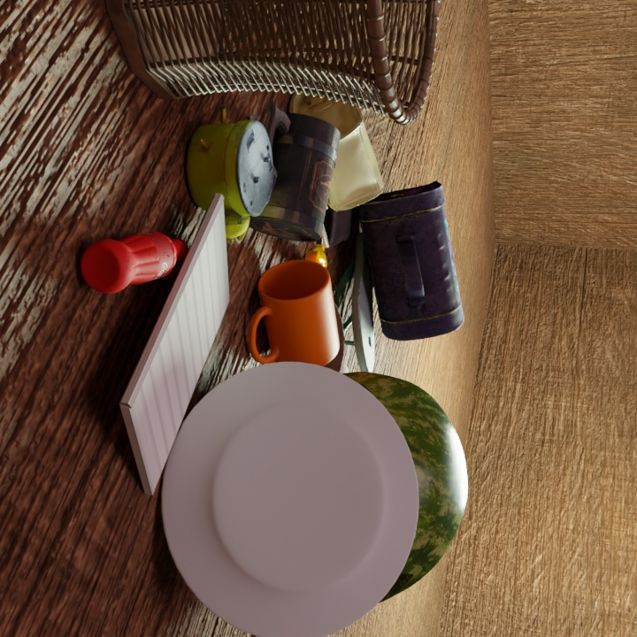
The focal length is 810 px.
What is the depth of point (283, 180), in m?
0.867
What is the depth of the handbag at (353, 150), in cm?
94.2
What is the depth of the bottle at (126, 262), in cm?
59.5
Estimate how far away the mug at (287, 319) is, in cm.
87.5
